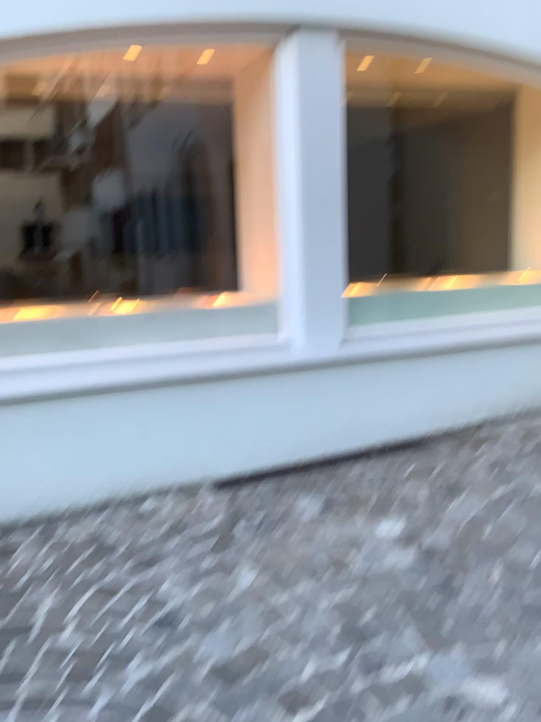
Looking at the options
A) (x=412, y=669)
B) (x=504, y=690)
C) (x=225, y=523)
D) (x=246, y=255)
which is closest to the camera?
(x=504, y=690)

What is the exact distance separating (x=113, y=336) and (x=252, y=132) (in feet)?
3.75

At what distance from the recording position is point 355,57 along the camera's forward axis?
318 cm

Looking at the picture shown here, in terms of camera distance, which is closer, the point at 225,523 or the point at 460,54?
the point at 225,523

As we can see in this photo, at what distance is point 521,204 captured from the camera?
13.4ft

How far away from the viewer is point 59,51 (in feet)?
8.60

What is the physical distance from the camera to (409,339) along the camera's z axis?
11.2 ft

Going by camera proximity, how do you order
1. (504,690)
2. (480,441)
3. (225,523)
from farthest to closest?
(480,441) → (225,523) → (504,690)

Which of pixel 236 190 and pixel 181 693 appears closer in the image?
pixel 181 693

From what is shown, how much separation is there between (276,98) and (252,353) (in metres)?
1.11

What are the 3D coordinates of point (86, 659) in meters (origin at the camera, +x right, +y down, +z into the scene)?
(-0.51, 0.82, 1.99)

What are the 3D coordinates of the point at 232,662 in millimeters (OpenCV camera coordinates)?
(-102, 808, 1948)

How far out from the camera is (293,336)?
320 cm

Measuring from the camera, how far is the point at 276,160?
318cm

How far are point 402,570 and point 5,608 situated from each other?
1.23 meters

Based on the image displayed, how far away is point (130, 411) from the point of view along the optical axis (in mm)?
2937

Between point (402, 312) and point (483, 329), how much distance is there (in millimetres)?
455

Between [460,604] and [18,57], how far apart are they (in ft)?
7.74

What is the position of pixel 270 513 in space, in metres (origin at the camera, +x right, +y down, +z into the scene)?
(0.00, 0.58, 2.77)

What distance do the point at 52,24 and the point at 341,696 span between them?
7.84 feet

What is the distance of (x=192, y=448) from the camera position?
3.05 metres

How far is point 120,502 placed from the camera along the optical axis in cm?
286

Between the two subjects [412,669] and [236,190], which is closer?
[412,669]
